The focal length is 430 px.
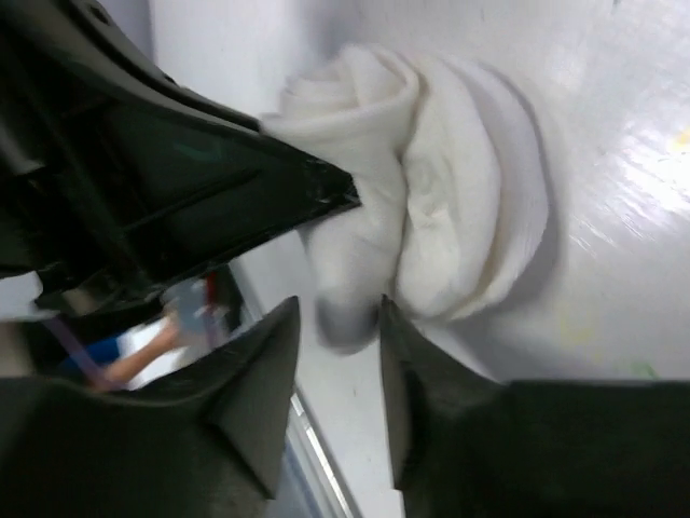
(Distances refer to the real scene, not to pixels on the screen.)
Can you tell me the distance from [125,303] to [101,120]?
63 mm

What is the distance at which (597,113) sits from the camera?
0.09 m

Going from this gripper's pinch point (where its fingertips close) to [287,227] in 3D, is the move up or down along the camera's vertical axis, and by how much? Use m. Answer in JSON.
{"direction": "up", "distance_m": 0.029}

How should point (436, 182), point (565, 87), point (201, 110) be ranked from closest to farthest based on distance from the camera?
point (565, 87) < point (436, 182) < point (201, 110)

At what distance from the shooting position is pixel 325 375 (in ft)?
0.85

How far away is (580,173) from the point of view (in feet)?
0.32

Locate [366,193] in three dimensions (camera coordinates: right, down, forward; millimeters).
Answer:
(4, -21, 139)

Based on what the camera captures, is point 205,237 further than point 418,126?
Yes

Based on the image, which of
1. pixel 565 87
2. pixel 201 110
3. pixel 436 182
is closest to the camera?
pixel 565 87

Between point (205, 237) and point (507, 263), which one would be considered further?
point (205, 237)

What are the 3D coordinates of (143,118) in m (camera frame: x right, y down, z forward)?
(-0.066, -0.043, 0.132)

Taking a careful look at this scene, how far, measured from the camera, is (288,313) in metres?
0.13

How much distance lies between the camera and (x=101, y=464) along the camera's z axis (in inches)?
1.66

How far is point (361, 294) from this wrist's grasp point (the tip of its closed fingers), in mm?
10

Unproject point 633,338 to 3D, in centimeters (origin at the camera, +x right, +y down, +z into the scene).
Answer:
(6.3, 1.8, 9.4)

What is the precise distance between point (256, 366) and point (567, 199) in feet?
0.27

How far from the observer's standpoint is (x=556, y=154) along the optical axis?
3.96 inches

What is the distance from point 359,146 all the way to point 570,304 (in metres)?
0.07

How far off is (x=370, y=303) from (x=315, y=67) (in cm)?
11.2

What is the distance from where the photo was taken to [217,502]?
7.2 cm

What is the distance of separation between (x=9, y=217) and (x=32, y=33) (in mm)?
52

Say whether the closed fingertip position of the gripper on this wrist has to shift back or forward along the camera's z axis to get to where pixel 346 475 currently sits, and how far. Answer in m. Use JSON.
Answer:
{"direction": "forward", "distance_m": 0.113}

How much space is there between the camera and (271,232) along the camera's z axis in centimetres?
14.8

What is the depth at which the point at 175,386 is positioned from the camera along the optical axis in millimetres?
73

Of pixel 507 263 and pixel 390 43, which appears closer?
pixel 507 263

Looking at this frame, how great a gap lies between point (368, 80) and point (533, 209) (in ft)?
0.20

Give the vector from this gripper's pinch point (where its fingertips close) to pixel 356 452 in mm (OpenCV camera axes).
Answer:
(7, 94, 93)
